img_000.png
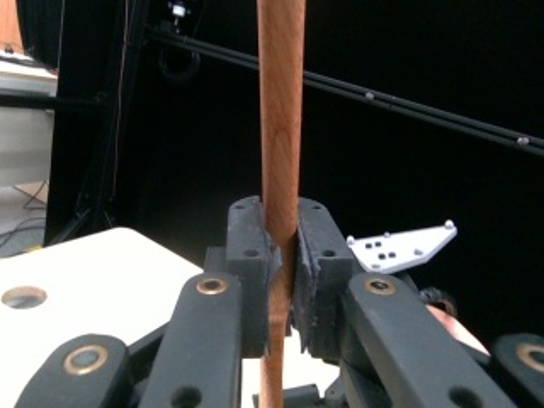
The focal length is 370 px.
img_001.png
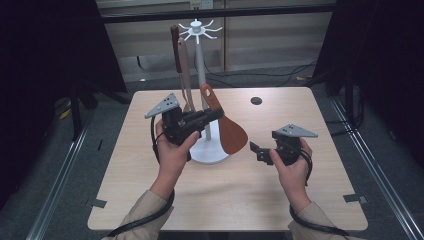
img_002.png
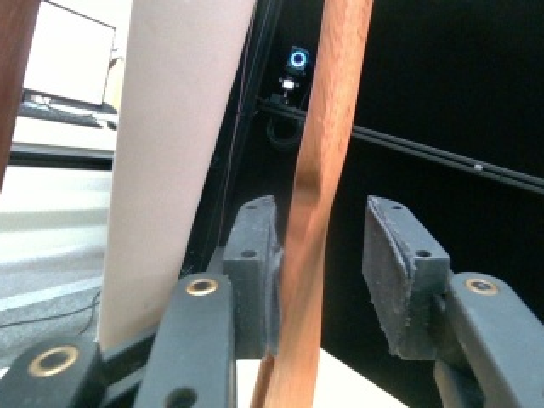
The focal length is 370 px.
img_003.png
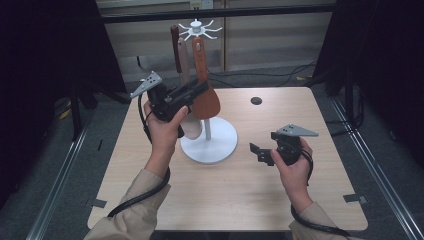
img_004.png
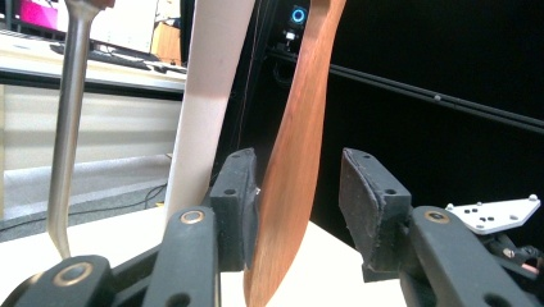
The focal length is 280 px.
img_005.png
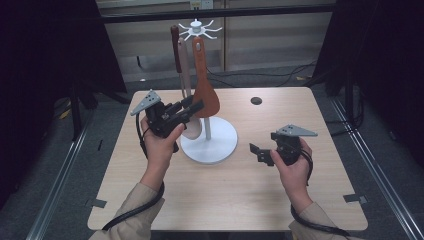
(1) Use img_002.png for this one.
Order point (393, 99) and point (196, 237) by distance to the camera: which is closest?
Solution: point (393, 99)
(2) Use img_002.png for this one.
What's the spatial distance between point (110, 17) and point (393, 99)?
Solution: around 122.0 cm
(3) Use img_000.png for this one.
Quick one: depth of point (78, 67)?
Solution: around 117.8 cm
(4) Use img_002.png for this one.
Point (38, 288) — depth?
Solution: around 158.3 cm
